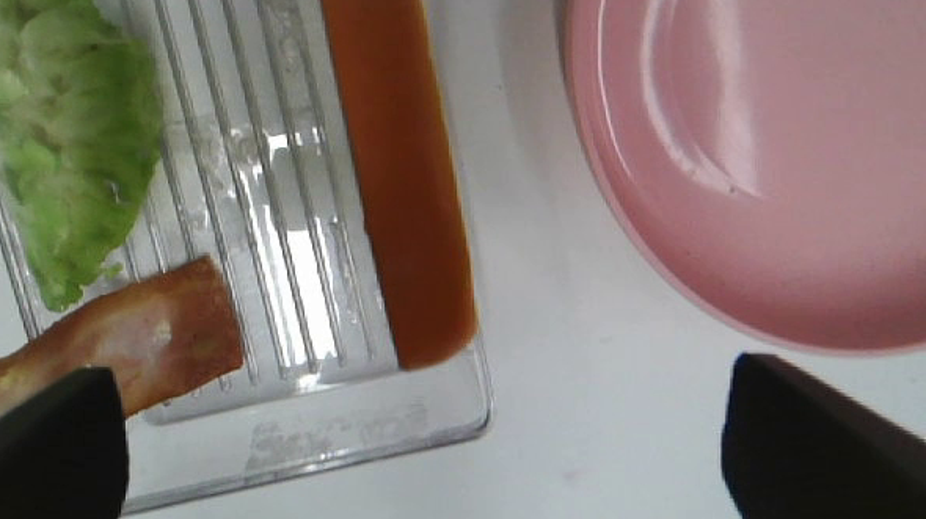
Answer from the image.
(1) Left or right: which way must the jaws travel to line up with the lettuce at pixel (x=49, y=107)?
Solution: left
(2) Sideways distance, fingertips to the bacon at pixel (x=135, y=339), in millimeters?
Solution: left by 98 mm
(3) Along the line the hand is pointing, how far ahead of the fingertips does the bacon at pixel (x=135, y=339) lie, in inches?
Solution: approximately 5.5 in
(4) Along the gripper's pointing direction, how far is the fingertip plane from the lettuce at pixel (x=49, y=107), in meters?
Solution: approximately 0.142 m
